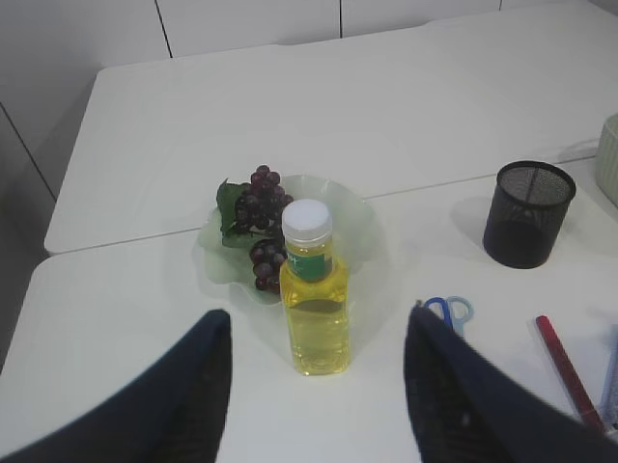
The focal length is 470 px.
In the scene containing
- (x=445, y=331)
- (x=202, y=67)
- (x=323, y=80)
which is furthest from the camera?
(x=202, y=67)

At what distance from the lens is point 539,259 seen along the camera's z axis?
56.9 cm

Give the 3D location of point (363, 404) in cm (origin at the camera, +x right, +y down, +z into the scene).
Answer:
(5.3, 18.5, 46.8)

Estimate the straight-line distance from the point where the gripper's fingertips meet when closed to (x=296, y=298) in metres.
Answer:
0.290

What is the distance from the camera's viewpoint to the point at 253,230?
23.42 inches

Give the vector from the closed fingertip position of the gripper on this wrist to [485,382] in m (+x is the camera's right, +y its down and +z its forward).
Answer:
(0.028, -0.003, -0.037)

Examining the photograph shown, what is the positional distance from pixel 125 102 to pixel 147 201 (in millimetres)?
327

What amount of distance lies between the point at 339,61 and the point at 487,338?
693 mm

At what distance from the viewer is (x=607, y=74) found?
89.6 centimetres

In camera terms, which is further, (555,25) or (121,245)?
(555,25)

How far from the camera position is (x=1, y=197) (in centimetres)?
125.9

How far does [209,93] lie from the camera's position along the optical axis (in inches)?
37.49

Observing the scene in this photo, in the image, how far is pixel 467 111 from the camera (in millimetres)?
838

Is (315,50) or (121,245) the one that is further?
(315,50)

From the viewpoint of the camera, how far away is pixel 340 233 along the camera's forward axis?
2.007 ft

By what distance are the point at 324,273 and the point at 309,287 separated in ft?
0.061

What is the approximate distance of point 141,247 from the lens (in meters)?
0.648

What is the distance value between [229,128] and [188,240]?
279mm

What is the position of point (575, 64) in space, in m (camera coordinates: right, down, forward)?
(0.519, -0.297, 0.935)

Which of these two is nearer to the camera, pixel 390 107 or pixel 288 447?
pixel 288 447

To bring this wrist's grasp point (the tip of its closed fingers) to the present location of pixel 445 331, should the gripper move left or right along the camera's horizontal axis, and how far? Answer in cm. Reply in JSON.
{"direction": "right", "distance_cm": 2.7}

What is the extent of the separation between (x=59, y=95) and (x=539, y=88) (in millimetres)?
1019

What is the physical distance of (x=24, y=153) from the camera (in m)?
1.189

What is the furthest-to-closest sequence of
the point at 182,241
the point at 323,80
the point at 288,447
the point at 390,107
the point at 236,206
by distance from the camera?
the point at 323,80, the point at 390,107, the point at 182,241, the point at 236,206, the point at 288,447

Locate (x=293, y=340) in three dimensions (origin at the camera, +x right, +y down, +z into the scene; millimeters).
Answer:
(-16, 121, 462)

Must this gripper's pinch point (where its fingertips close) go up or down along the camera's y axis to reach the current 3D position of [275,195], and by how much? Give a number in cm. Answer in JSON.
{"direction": "up", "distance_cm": 5.8}

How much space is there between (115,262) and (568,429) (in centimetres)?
63.5
